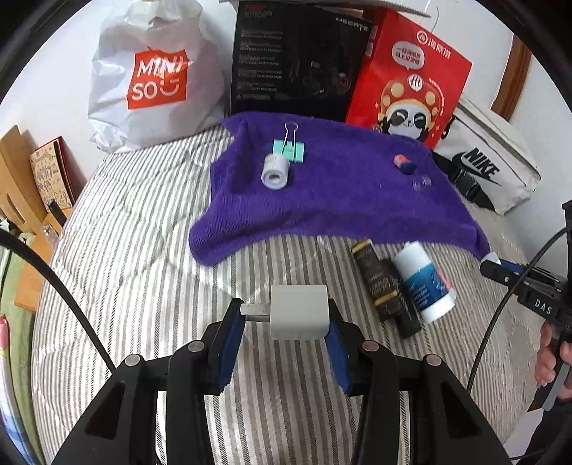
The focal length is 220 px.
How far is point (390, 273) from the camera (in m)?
0.185
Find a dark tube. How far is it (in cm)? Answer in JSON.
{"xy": [383, 286], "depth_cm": 17.6}
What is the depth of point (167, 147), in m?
0.281
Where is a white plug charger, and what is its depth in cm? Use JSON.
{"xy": [299, 312], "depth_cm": 9.8}
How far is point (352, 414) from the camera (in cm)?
12.4
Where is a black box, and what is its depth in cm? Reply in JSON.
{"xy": [296, 61], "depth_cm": 24.8}
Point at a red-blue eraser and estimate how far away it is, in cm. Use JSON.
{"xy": [403, 162], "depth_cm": 30.1}
